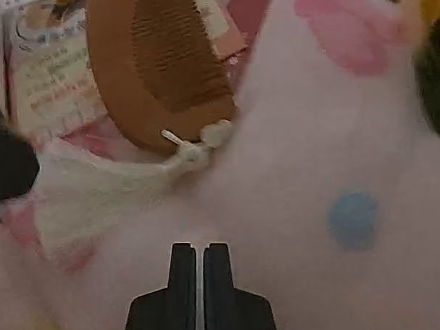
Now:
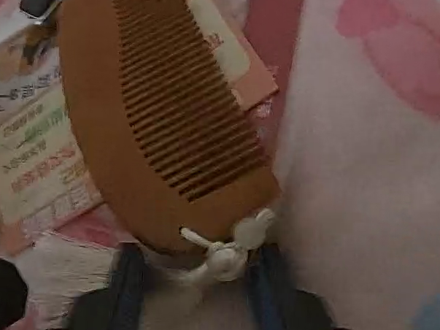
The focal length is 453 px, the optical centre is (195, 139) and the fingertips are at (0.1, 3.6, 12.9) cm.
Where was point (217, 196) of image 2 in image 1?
[192, 111]
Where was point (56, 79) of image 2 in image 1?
[79, 30]
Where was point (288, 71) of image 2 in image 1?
[255, 36]
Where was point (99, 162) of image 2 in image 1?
[107, 85]
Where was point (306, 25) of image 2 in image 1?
[272, 8]
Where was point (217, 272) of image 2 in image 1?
[186, 161]
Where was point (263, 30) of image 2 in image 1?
[241, 8]
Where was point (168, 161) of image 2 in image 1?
[158, 84]
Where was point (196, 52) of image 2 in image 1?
[190, 14]
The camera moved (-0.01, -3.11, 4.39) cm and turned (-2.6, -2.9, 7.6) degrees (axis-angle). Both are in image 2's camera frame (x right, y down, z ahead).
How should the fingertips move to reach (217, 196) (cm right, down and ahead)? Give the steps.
Same point in image 1: (192, 111)
Lens distortion: small
Corrected for the turn = (192, 111) rotated by (2.6, 2.9, -7.6) degrees = (210, 89)
Shift in y = 89 - 196 = -107 px
Pixels from centre = 89 - 139 = -50 px
Depth = (focal length * move down - pixels from centre * move ahead) / shift = (453 * (-3.11) - (-50) * 4.39) / (-107) = (-1408.83 - (-219.5)) / (-107) = -1189.33 / (-107) = 11.1 cm
Right of the camera = (x - centre x) * depth / focal length = (217 - 195) * 11.1 / 453 = 0.5 cm
Down from the camera = (y - centre y) * depth / focal length = (196 - 139) * 11.1 / 453 = 1.4 cm
From the fingertips = (right, down, depth) - fingertips = (0.5, 1.4, 11.1) - (0.1, 3.6, 12.9) = (0.4, -2.2, -1.8) cm
Between the fingers? no
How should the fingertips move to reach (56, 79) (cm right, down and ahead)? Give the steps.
Same point in image 1: (79, 30)
Lens distortion: small
Corrected for the turn = (79, 30) rotated by (2.6, 2.9, -7.6) degrees = (87, 24)
Shift in y = 24 - 79 = -55 px
Pixels from centre = 24 - 139 = -115 px
Depth = (focal length * move down - pixels from centre * move ahead) / shift = (453 * (-3.11) - (-115) * 4.39) / (-55) = (-1408.83 - (-504.85)) / (-55) = -903.98 / (-55) = 16.4 cm
Right of the camera ~ -5.3 cm
Down from the camera ~ -2.3 cm
From the fingertips = (right, down, depth) - fingertips = (-5.3, -2.3, 16.4) - (0.1, 3.6, 12.9) = (-5.4, -5.9, 3.5) cm
Between the fingers? no
